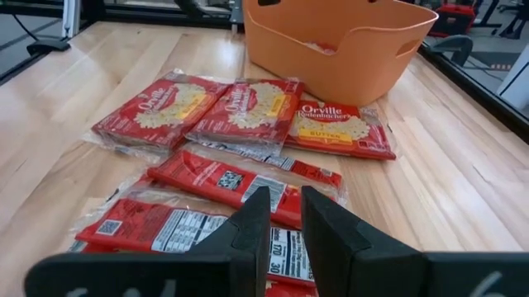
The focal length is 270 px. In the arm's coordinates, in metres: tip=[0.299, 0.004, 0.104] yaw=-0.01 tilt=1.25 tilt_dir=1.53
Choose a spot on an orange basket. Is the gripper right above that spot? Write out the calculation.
Orange basket: pixel (375, 31)
Where the gripper would land: (270, 278)
Error right in the image ≈ 0.118 m
Error up in the image ≈ 0.248 m
Image right, in the arm's axes = (cos(yaw), sin(yaw)) = (cos(-0.01), sin(-0.01)) = (1.000, -0.010)
Image up, in the arm's axes = (-sin(yaw), cos(yaw)) = (0.010, 1.000)
Move = error right × image right + error up × image up = 0.118 × (1.000, -0.010) + 0.248 × (0.010, 1.000) = (0.120, 0.247) m
Target = tip + move = (0.299, 0.004) + (0.120, 0.247) = (0.419, 0.251) m
Distance to move = √(0.120² + 0.247²) = 0.275 m
Lined up (within 0.02 m)? 0.275 ≥ 0.02, so no
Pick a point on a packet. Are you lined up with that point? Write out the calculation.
Packet: pixel (335, 128)
Where the gripper would land: (270, 278)
Error right in the image ≈ 0.086 m
Error up in the image ≈ 0.200 m
Image right, in the arm's axes = (cos(yaw), sin(yaw)) = (cos(-0.01), sin(-0.01)) = (1.000, -0.010)
Image up, in the arm's axes = (-sin(yaw), cos(yaw)) = (0.010, 1.000)
Move = error right × image right + error up × image up = 0.086 × (1.000, -0.010) + 0.200 × (0.010, 1.000) = (0.088, 0.199) m
Target = tip + move = (0.299, 0.004) + (0.088, 0.199) = (0.387, 0.203) m
Distance to move = √(0.088² + 0.199²) = 0.218 m
Lined up (within 0.02 m)? 0.218 ≥ 0.02, so no
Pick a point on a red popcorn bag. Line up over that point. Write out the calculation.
Red popcorn bag: pixel (144, 128)
Where the gripper would land: (270, 278)
Error right in the image ≈ -0.134 m
Error up in the image ≈ 0.170 m
Image right, in the arm's axes = (cos(yaw), sin(yaw)) = (cos(-0.01), sin(-0.01)) = (1.000, -0.010)
Image up, in the arm's axes = (-sin(yaw), cos(yaw)) = (0.010, 1.000)
Move = error right × image right + error up × image up = -0.134 × (1.000, -0.010) + 0.170 × (0.010, 1.000) = (-0.132, 0.171) m
Target = tip + move = (0.299, 0.004) + (-0.132, 0.171) = (0.167, 0.175) m
Distance to move = √((-0.132)² + 0.171²) = 0.216 m
Lined up already (within 0.02 m)? 0.216 ≥ 0.02, so no
